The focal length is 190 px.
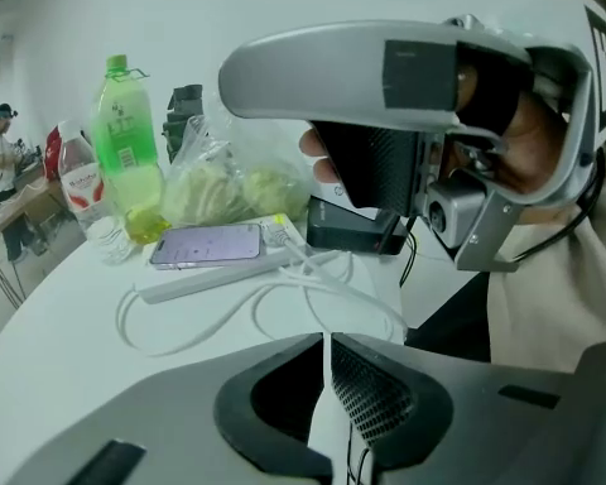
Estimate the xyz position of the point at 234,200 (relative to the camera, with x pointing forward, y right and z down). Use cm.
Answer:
(27.9, -10.4, -6.3)

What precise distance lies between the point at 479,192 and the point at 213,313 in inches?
10.94

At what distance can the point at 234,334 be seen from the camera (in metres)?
0.202

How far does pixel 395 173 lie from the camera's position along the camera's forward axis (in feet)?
0.381

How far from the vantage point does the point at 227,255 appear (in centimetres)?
23.4

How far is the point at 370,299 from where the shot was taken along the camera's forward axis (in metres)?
0.244

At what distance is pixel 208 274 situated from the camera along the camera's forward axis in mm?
229

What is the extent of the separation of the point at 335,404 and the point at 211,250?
225 mm

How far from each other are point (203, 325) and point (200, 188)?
18.2 cm

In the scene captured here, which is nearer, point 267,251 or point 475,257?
point 475,257

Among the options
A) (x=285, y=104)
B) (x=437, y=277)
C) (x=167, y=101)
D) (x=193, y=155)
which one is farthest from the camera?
(x=167, y=101)

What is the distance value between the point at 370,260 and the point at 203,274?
0.829 feet

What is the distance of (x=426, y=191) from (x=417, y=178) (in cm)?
1.3

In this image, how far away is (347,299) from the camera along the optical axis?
0.247m

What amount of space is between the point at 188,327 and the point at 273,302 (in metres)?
0.107

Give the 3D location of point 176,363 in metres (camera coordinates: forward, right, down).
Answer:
(0.167, -0.138, 0.128)

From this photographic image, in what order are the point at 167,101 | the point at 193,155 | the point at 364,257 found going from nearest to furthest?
the point at 193,155 → the point at 364,257 → the point at 167,101

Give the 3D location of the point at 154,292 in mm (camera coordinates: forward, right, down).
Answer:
(207, -187, 62)

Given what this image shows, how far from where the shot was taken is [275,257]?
0.856 feet

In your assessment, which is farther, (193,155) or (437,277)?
(437,277)

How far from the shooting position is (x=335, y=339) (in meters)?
0.082

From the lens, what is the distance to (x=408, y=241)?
1.315ft
